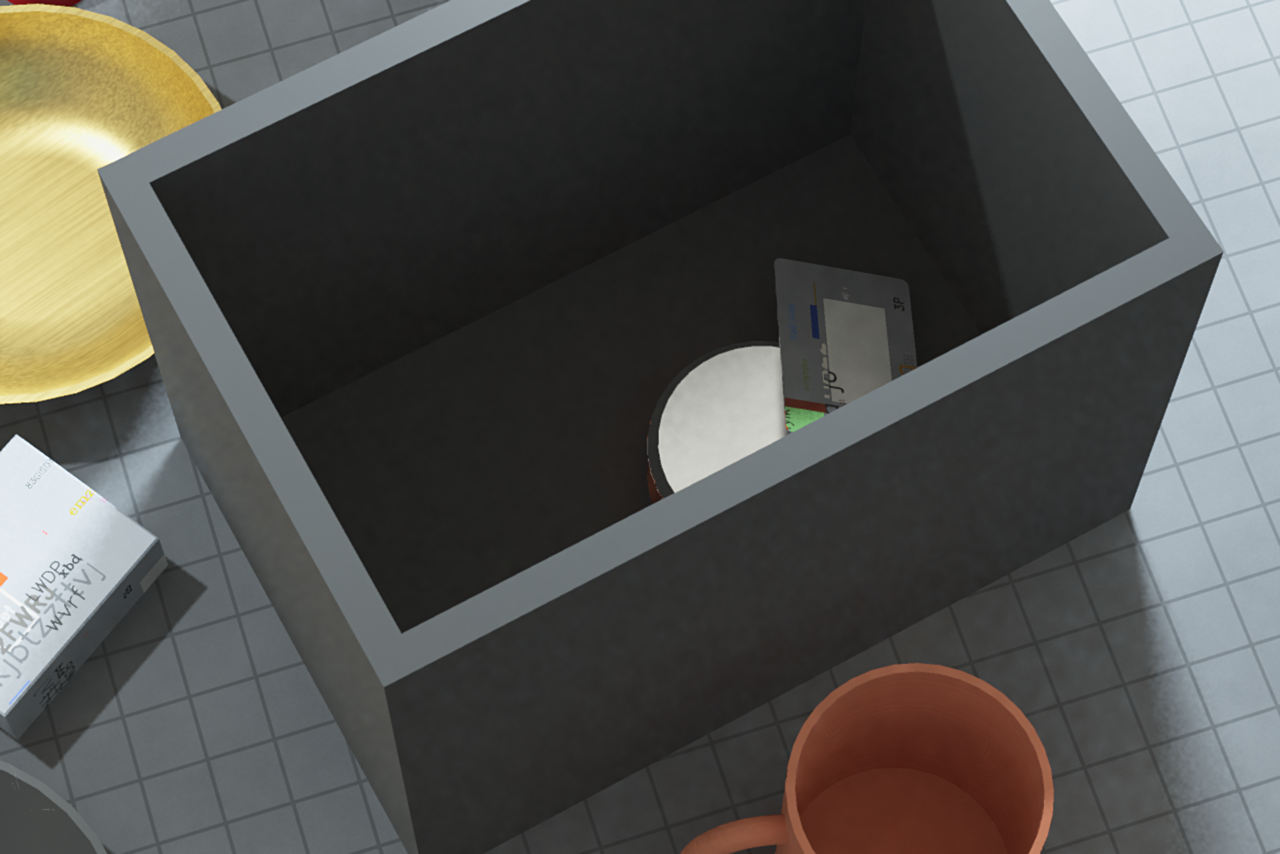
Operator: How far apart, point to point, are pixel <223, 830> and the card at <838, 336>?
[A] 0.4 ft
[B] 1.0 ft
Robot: [B] 1.0 ft
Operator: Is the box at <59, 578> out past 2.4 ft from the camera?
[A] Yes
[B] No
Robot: [A] Yes
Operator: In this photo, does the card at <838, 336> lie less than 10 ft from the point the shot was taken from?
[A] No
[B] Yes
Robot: [B] Yes
